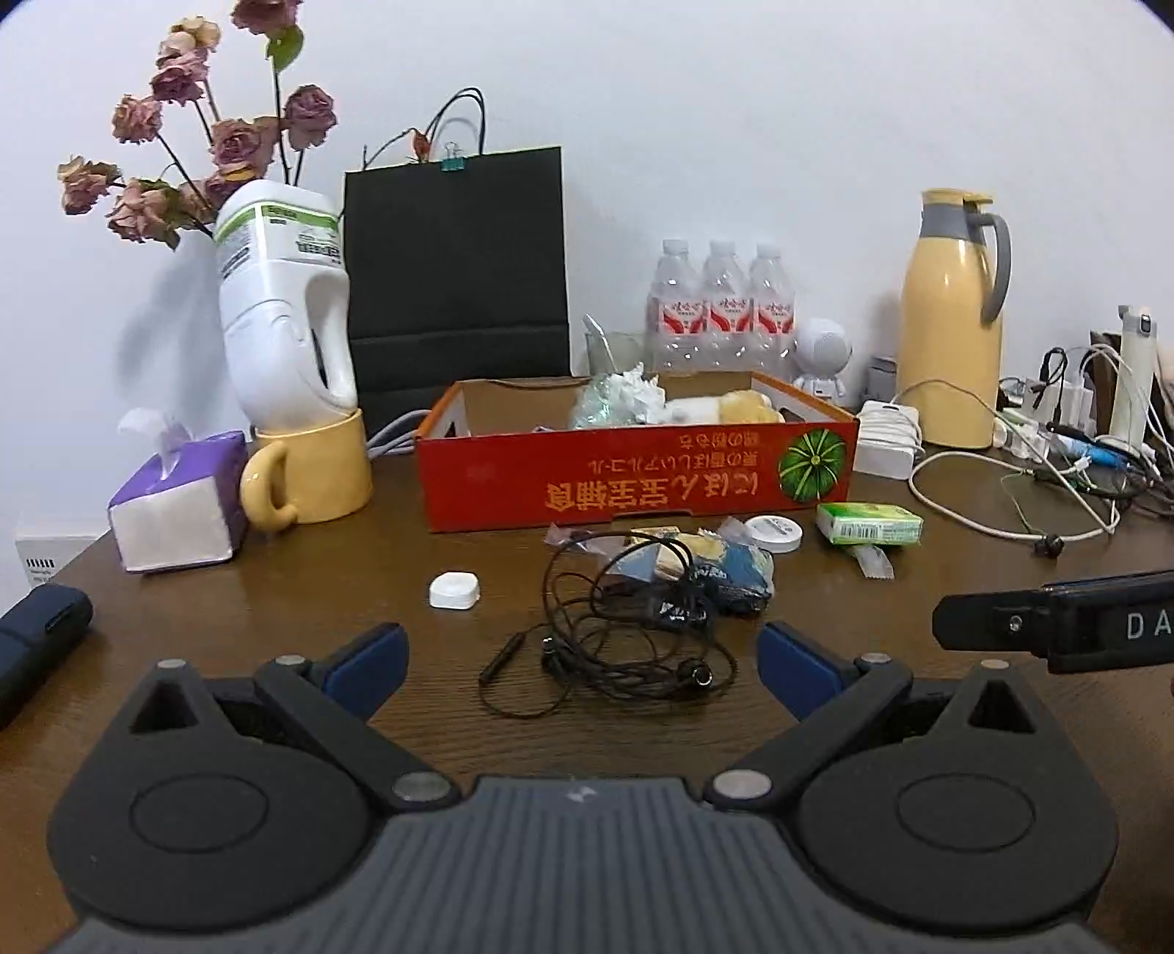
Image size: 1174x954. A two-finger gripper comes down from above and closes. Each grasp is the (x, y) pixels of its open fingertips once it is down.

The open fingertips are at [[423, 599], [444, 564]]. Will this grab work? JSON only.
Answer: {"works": false, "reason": "slips"}

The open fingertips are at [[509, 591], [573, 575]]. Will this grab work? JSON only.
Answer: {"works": false, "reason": "misses"}

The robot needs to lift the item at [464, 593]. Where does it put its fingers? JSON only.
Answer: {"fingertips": [[420, 593], [497, 599]]}

